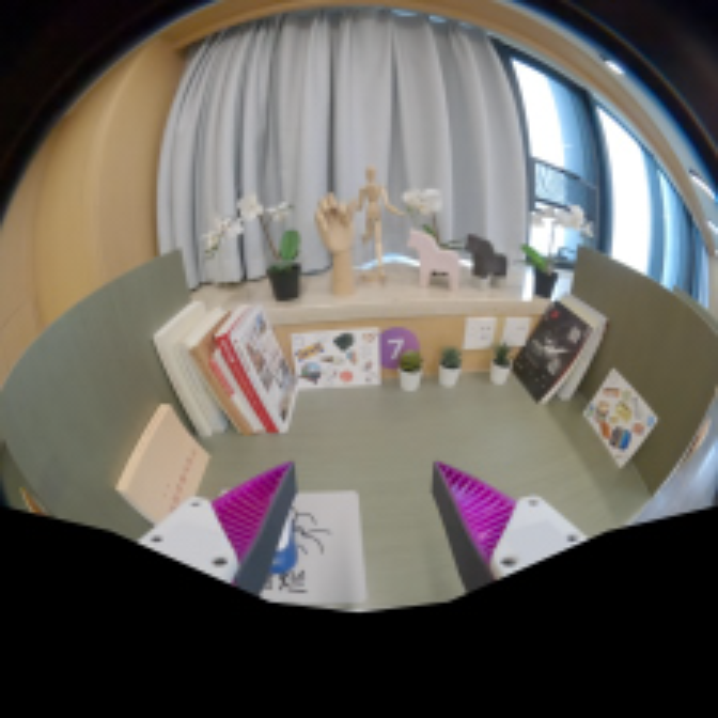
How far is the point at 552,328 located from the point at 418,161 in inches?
27.72

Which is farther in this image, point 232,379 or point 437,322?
point 437,322

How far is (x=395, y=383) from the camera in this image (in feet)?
2.357

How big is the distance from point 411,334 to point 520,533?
0.618 m

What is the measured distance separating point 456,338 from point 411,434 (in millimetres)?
279

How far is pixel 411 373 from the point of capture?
65.7 centimetres

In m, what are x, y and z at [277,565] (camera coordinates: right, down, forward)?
(-0.116, 0.293, 0.300)

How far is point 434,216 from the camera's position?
74.2cm

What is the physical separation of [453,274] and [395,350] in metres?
0.248

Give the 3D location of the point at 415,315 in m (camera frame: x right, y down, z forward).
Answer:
(0.132, -0.100, 0.652)

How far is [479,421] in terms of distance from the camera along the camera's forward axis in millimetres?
578

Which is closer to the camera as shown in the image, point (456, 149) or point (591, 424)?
point (591, 424)

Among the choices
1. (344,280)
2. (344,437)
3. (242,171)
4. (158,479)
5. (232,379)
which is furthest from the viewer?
(242,171)

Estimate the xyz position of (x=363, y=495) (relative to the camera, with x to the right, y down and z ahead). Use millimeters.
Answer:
(7, 235, 441)

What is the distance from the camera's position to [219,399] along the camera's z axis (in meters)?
0.513

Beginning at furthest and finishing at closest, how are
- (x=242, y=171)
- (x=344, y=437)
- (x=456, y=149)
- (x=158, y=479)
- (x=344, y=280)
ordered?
(x=456, y=149)
(x=242, y=171)
(x=344, y=280)
(x=344, y=437)
(x=158, y=479)

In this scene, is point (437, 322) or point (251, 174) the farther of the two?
point (251, 174)

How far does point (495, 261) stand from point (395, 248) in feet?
1.272

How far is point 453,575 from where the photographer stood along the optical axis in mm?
297

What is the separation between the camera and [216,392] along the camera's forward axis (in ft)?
1.655

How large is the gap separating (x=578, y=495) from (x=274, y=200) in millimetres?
1197

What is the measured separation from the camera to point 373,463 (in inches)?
19.75

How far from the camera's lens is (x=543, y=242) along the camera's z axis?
3.682 feet
